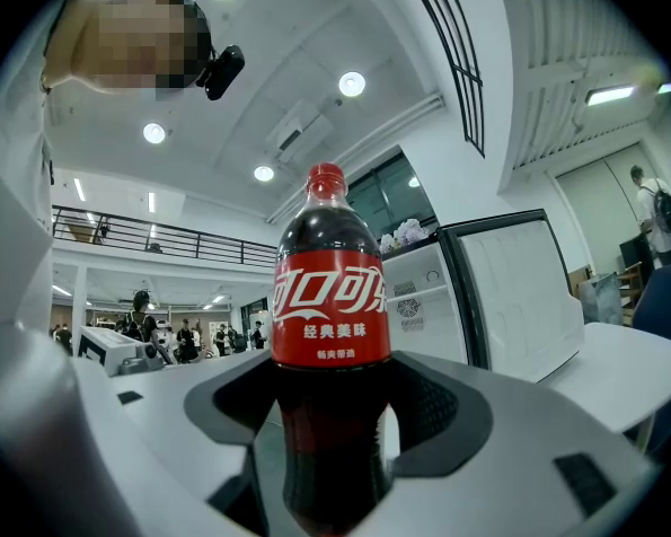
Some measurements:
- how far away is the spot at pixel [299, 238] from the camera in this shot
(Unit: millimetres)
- approx. 93 millimetres
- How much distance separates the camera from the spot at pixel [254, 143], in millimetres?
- approx. 3371 millimetres
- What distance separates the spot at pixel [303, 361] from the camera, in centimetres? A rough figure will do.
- approx. 7 centimetres
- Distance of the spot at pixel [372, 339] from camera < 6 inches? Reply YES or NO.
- YES
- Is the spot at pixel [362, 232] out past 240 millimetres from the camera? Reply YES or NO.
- NO
